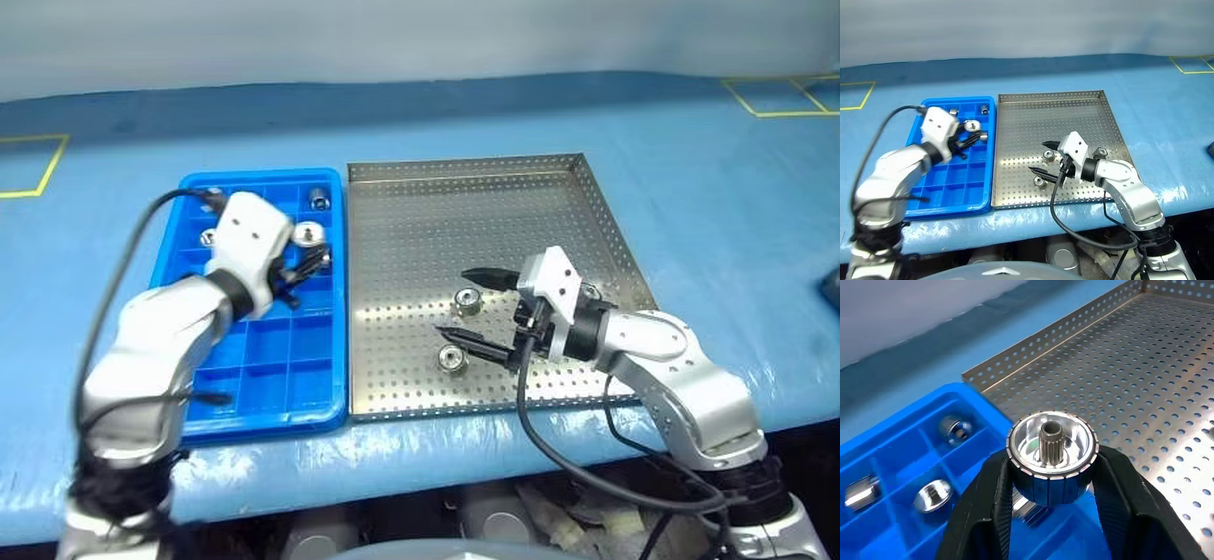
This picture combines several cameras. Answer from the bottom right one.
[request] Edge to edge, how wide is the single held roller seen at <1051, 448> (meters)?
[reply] Approximately 0.031 m.
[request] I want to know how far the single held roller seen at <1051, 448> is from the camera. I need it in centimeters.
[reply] Approximately 8.3 cm.
